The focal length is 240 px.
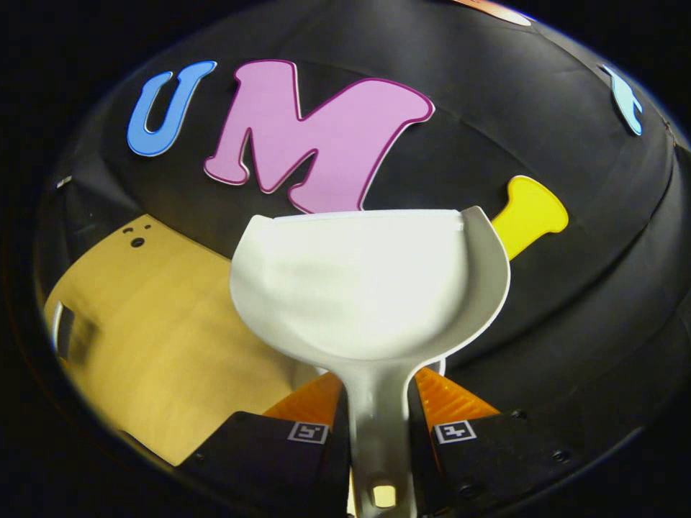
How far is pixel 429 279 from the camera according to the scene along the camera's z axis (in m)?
0.161

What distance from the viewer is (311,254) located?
19.0cm

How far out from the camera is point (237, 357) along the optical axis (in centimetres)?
33.6

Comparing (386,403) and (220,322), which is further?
(220,322)

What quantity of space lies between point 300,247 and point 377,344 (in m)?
0.110

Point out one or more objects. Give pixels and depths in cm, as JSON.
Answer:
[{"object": "dustpan", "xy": [366, 284], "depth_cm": 16.9}]

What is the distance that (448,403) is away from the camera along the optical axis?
0.244 ft

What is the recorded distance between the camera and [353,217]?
0.199 m

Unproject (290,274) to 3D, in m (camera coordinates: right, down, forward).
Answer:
(-0.045, 0.014, 0.185)

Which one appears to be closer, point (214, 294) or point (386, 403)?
point (386, 403)

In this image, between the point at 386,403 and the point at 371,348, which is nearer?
the point at 386,403

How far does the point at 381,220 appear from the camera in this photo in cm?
19.3

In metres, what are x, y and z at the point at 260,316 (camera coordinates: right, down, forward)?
(-0.060, 0.044, 0.148)

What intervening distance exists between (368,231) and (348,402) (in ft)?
0.480

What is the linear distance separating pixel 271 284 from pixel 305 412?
0.121 m

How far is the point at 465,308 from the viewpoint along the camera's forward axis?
5.58 inches

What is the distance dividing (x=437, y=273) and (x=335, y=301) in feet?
0.263

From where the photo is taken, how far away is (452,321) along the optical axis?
141mm
